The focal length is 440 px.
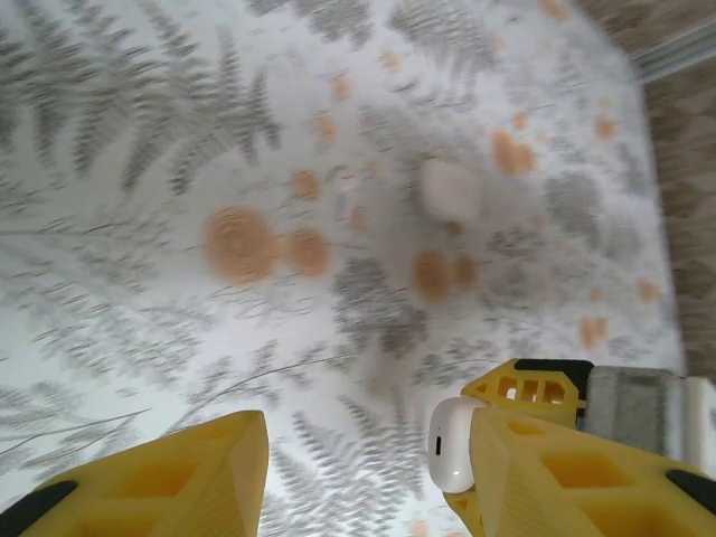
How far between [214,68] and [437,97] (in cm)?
19.3

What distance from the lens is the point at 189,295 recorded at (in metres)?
0.203

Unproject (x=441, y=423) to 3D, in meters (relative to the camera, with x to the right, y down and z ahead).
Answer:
(0.038, 0.074, 0.209)

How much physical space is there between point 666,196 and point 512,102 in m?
0.519

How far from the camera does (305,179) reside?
257 millimetres

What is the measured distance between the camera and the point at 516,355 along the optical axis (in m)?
0.377

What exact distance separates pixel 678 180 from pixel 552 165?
0.452 m

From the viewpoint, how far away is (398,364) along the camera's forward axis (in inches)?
11.21

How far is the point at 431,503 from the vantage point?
0.286m

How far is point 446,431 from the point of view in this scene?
206 millimetres

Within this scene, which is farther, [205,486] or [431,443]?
[431,443]

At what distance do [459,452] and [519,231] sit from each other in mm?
264

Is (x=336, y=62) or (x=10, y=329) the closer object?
(x=10, y=329)

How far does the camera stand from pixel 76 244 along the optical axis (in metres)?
0.176

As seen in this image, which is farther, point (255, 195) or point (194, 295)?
point (255, 195)

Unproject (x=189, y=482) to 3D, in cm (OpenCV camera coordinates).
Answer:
(-2.6, 3.2, 6.4)

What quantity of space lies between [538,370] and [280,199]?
6.35 inches

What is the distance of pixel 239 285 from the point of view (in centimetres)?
22.0

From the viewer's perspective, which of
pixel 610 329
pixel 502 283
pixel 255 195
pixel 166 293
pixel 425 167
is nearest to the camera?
pixel 166 293

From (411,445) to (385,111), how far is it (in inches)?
9.05

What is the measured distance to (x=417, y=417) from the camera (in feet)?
0.947

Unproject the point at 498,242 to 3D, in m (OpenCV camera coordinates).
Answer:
(0.120, -0.024, 0.384)

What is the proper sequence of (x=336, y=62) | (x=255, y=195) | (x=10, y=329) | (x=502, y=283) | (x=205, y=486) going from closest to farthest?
(x=205, y=486) → (x=10, y=329) → (x=255, y=195) → (x=336, y=62) → (x=502, y=283)
